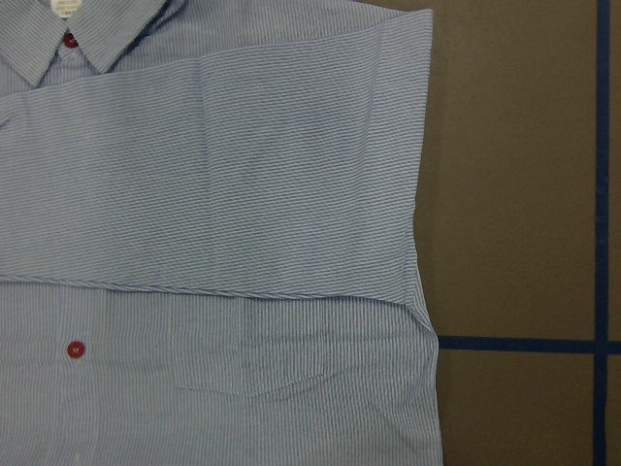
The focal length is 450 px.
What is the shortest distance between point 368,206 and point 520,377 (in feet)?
0.549

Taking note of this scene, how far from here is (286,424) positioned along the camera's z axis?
1.062ft

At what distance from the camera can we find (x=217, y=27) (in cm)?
35.2

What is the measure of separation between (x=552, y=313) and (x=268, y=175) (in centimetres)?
23.5

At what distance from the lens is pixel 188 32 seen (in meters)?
0.352

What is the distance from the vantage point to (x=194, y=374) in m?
0.331

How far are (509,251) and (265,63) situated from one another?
234 millimetres

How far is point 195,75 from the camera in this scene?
1.142ft

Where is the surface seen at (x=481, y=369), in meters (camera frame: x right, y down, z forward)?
(0.125, 0.101, 0.329)

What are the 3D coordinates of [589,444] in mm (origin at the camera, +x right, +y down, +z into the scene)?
(202, 154, 324)

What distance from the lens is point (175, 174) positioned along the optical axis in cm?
34.4

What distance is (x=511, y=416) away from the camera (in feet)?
1.071

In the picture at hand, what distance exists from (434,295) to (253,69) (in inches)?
8.67

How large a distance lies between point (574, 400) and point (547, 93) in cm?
22.8

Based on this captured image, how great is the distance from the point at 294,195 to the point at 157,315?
0.137 meters

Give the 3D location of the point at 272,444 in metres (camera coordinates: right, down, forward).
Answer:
(-0.028, 0.152, 0.321)

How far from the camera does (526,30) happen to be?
343mm

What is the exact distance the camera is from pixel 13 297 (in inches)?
13.44
